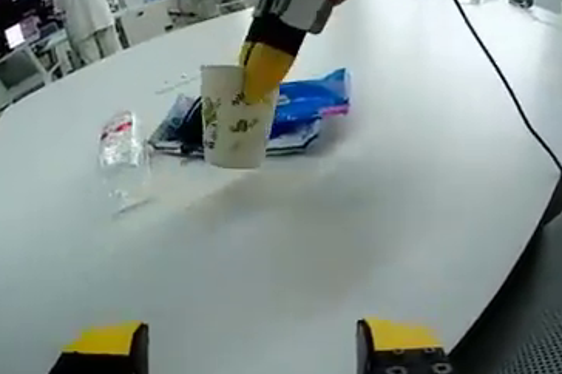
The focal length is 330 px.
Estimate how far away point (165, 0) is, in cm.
297.0
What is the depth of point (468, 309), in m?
0.169
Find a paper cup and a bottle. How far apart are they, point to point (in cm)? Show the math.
Paper cup: pixel (236, 125), depth ≈ 25.0 cm
Bottle: pixel (124, 153), depth ≈ 31.0 cm
Offset in the image plane ≈ 11.8 cm
Depth offset = 31.0 - 25.0 = 6.0 cm
Straight-line distance = sqrt(offset in the image plane^2 + depth offset^2) = sqrt(11.8^2 + 6.0^2) = 13.2 cm
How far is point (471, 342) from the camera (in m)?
0.154
